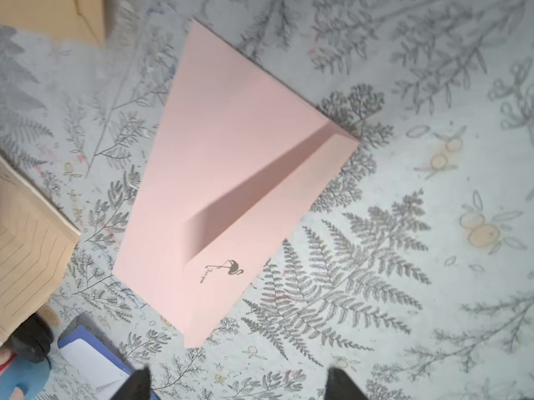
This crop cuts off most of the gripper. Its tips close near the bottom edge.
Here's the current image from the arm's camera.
(1) Can you tell how far the pink envelope is from the camera? No need to be exact.
Solution: 7 inches.
(2) You're looking through the wrist camera. How would you move to aim straight at the pink envelope? No need to be exact.
Solution: 0 inches left, 1 inch up.
